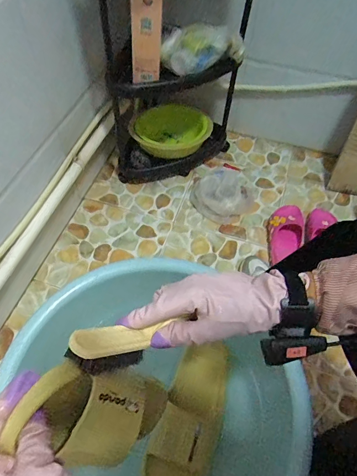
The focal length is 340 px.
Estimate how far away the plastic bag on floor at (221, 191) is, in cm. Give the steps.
Opposite edges: (199, 213), (244, 175)
Actual span parallel to the image plane ~ 17.9 cm
Span in pixels = sqrt((244 - 199)**2 + (213 - 175)**2) = 59 px
Depth = focal length * actual span / span in pixels = 340 * 17.9 / 59 = 103.2 cm
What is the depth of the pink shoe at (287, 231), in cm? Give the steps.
Opposite edges: (283, 205), (285, 257)
Actual span parallel to the image plane ~ 15.0 cm
Span in pixels = sqrt((285 - 283)**2 + (257 - 205)**2) = 52 px
Depth = focal length * actual span / span in pixels = 340 * 15.0 / 52 = 98.1 cm
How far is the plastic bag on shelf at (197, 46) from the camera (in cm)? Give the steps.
Opposite edges: (160, 56), (241, 38)
Actual span parallel to the image plane ~ 20.0 cm
Span in pixels = sqrt((241 - 160)**2 + (56 - 38)**2) = 83 px
Depth = focal length * actual span / span in pixels = 340 * 20.0 / 83 = 81.9 cm
